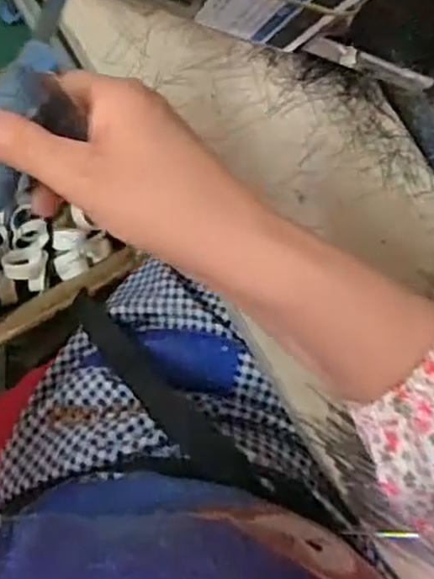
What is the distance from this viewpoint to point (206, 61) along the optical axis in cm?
41.0

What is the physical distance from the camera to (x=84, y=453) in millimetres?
474

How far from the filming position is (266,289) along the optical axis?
26.7 cm

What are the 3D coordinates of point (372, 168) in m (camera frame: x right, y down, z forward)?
(0.099, -0.081, 0.440)

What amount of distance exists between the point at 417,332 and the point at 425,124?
20.5 centimetres

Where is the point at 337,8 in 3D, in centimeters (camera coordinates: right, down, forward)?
(5.3, -12.3, 28.0)

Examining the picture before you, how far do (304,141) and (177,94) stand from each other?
88 mm

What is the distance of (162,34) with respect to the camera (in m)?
0.402

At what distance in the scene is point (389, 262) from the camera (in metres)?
0.450

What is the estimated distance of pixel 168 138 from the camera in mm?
261

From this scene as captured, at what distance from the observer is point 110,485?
0.429 metres

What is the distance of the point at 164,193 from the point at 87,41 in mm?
183

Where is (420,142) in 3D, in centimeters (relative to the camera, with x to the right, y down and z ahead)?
(13.1, -9.9, 44.4)

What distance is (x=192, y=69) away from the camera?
0.409 meters

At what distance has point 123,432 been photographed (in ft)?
1.560
